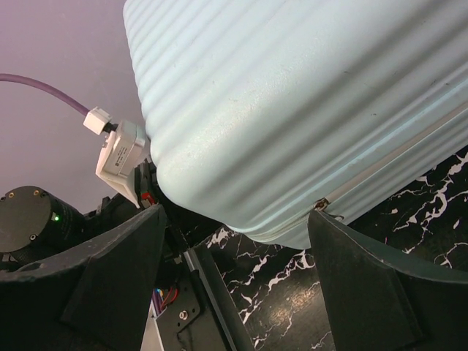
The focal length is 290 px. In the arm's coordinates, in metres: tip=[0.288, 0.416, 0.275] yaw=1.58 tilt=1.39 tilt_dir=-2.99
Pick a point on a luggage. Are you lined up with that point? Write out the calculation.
Luggage: at (281, 106)
Spot straight below the gripper: (244, 220)
Error right in the picture ~ 0.027 m
Error up in the picture ~ 0.070 m
Picture right, in the arm's axes = (cos(yaw), sin(yaw)) = (cos(1.58), sin(1.58)) = (-0.009, 1.000)
Picture up, in the arm's axes = (-sin(yaw), cos(yaw)) = (-1.000, -0.009)
Move = error right * picture right + error up * picture up = 0.027 * (-0.009, 1.000) + 0.070 * (-1.000, -0.009) = (-0.070, 0.026) m
Goal = tip + move = (0.288, 0.416) + (-0.070, 0.026) = (0.218, 0.442) m
Length of the move = sqrt((-0.070)**2 + 0.026**2) = 0.075 m
Lined up (within 0.02 m)? 0.075 >= 0.02, so no
